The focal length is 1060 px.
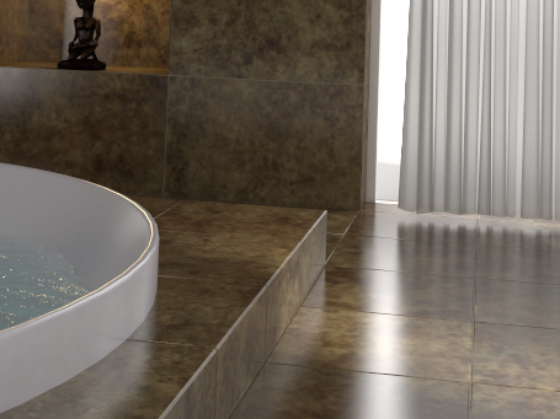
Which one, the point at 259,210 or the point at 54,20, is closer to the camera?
the point at 259,210

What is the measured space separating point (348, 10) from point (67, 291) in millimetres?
1463

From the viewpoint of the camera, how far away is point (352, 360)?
191cm

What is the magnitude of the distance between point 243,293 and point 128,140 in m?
1.55

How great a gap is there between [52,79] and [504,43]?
1.36 m

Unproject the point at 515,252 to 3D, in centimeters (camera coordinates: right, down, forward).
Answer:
(57, 10, 272)

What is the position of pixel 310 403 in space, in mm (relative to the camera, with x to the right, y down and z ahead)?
(46, 273, 1712)

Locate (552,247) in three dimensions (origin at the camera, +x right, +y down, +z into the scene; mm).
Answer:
(681, 90, 2786)

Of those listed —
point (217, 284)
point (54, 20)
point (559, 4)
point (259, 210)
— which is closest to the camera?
point (217, 284)

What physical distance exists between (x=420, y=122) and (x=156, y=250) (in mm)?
1438

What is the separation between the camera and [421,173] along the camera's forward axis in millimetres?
3043

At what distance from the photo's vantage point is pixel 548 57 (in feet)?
9.65

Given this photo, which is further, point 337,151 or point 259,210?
point 337,151

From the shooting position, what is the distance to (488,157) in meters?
3.01

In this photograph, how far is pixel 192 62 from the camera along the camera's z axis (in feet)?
10.5

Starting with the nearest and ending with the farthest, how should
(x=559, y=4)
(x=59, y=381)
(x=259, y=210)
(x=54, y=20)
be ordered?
1. (x=59, y=381)
2. (x=259, y=210)
3. (x=559, y=4)
4. (x=54, y=20)

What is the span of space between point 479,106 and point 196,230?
1.12 m

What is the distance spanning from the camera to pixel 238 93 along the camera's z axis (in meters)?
3.18

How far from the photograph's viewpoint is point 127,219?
2.00 metres

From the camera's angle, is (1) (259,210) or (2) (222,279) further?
(1) (259,210)

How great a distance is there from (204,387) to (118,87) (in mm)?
1895

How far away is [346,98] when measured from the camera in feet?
10.2

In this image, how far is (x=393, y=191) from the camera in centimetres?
367
